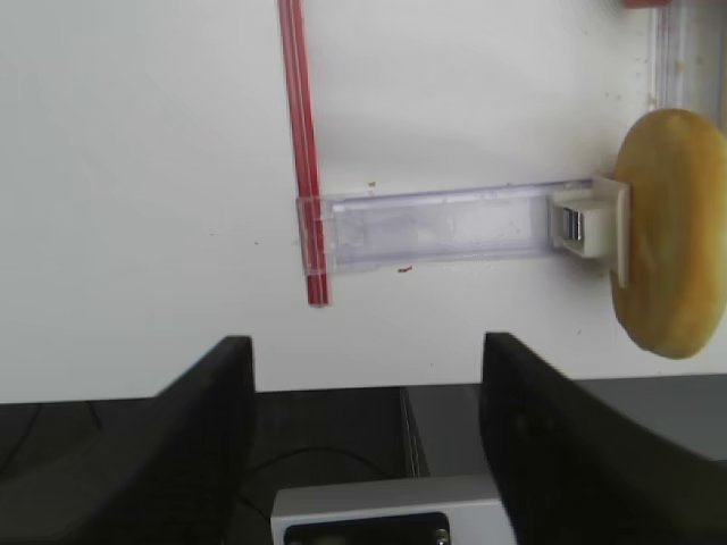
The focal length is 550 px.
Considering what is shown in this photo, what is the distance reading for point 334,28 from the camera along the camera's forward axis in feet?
0.83

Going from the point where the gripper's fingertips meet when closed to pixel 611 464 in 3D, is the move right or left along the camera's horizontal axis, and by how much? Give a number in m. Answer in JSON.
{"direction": "right", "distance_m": 0.029}

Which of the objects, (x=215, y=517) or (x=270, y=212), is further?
(x=270, y=212)

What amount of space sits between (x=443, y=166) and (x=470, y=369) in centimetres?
10.6

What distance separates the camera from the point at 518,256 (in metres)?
0.27

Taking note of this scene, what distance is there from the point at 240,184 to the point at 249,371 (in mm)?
174

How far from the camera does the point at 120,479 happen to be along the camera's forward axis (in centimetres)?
6.6

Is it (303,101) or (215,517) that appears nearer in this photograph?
(215,517)

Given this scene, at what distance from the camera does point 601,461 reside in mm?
69

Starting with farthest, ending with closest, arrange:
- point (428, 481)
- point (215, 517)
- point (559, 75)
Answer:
1. point (428, 481)
2. point (559, 75)
3. point (215, 517)

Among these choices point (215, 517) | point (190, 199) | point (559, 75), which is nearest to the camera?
point (215, 517)

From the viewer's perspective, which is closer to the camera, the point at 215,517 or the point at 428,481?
the point at 215,517

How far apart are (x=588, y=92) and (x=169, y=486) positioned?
24.5 cm

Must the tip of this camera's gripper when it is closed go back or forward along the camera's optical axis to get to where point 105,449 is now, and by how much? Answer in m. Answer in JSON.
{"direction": "back", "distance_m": 0.046}

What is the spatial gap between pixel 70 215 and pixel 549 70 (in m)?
0.24

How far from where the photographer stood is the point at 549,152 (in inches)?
10.31

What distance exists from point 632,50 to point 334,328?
19.1cm

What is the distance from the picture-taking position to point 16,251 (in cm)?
28.4

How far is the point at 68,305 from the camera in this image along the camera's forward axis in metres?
0.29

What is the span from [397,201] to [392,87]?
0.05 metres

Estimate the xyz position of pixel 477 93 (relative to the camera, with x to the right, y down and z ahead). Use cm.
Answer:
(5.2, -7.0, 25.7)

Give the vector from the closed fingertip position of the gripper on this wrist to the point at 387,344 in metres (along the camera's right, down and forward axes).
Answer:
(0.011, 0.023, 0.166)

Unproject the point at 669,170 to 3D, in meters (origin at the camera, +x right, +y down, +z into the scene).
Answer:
(0.102, -0.025, 0.188)

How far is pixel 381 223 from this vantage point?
0.895 ft

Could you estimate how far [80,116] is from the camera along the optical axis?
267 millimetres

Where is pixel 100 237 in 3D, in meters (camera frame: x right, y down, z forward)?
(-0.132, -0.004, 0.281)

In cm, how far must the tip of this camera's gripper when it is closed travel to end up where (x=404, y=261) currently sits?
15.8
